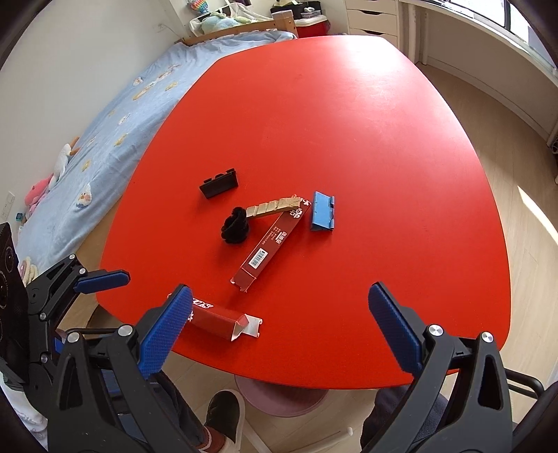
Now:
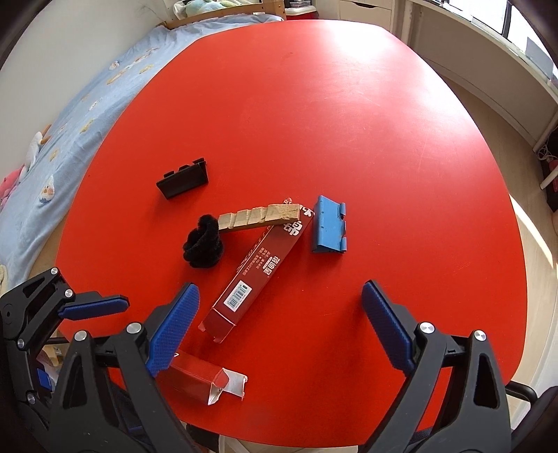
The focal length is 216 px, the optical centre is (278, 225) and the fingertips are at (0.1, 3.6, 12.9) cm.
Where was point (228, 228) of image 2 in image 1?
[252, 216]
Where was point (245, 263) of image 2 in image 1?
[263, 236]
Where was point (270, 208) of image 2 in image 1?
[281, 201]
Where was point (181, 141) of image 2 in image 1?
[215, 154]
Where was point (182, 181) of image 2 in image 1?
[218, 185]
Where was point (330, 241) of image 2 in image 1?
[322, 221]
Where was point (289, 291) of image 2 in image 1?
[293, 256]
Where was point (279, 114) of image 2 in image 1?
[291, 130]
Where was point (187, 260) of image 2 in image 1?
[224, 238]
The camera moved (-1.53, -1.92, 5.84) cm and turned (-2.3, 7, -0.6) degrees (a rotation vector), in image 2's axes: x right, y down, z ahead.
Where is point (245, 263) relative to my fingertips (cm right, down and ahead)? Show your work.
Match in image 1: (263, 236)
Lens distortion: small
Corrected for the turn = (263, 236) rotated by (2.3, -7, 0.6) degrees = (236, 227)
Shift in y = 227 − 263 = -36 px
Pixels from centre = 227 − 225 = 2 px
Depth = (focal length × move down − pixels from centre × move ahead) / shift = (216 × (-1.92) − 2 × 5.84) / (-36) = (-414.72 − 11.68) / (-36) = -426.4 / (-36) = 11.8 cm
Right of the camera = (x − centre x) × depth / focal length = (245 − 278) × 11.8 / 216 = -1.8 cm
Down from the camera = (y − centre y) × depth / focal length = (263 − 225) × 11.8 / 216 = 2.1 cm
Offset = (right, down, depth) − fingertips = (-1.8, 2.1, 11.8) − (0.1, 3.6, 12.9) = (-1.9, -1.5, -1.1) cm
Between the fingers? maybe
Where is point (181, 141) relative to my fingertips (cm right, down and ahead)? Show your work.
Match in image 1: (215, 154)
Lens distortion: too large to triangulate
Depth ≈ 19.2 cm
Right of the camera ≈ -9.9 cm
Down from the camera ≈ -8.6 cm
Offset = (right, down, depth) − fingertips = (-9.9, -8.6, 19.2) − (0.1, 3.6, 12.9) = (-10.0, -12.2, 6.3) cm
Between the fingers? no
